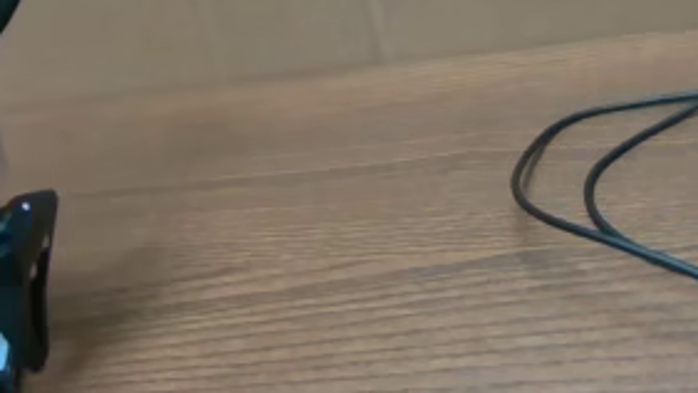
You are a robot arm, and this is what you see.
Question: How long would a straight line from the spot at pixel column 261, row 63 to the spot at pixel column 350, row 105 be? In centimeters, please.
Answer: 12.2cm

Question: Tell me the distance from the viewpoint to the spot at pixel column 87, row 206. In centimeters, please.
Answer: 56.0cm

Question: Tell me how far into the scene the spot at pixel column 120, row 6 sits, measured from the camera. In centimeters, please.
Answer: 68.7cm

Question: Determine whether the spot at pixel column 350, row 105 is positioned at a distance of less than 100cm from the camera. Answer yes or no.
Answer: Yes

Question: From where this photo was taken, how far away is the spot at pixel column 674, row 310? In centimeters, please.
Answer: 34.8cm

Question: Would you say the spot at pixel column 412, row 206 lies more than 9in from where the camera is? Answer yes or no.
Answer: Yes

